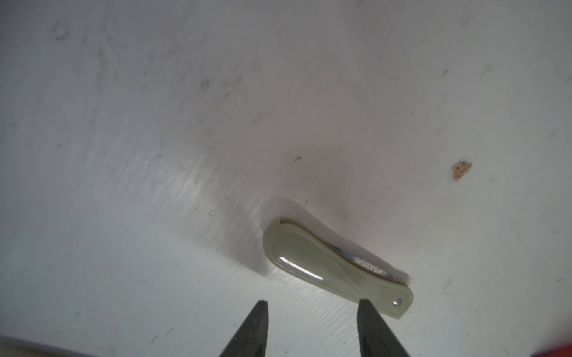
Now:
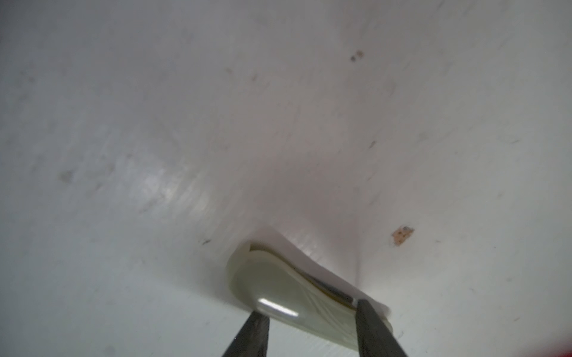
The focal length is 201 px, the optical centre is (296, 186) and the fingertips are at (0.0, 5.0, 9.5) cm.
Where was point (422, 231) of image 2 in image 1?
[478, 167]
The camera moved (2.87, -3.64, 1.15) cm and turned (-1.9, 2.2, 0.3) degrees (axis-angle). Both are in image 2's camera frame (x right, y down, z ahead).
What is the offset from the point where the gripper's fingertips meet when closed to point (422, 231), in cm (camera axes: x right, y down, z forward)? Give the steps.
Same point in image 1: (478, 167)
Lens distortion: small
Without the rotation = (478, 167) rotated by (1.9, -2.2, -0.3) degrees = (465, 160)
Parallax in y = 160 − 231 = -71 px
Pixels from centre = 160 − 186 = -26 px
Depth = (focal length × move down − pixels from centre × move ahead) / parallax = (201 × (-3.64) − (-26) × 1.15) / (-71) = (-731.64 − (-29.9)) / (-71) = -701.74 / (-71) = 9.9 cm
Right of the camera = (x − centre x) × depth / focal length = (422 − 296) × 9.9 / 201 = 6.2 cm
Down from the camera = (y − centre y) × depth / focal length = (231 − 186) × 9.9 / 201 = 2.2 cm
Offset = (right, down, depth) − fingertips = (6.2, 2.2, 9.9) − (0.0, 5.0, 9.5) = (6.2, -2.8, 0.4) cm
Between the fingers? no
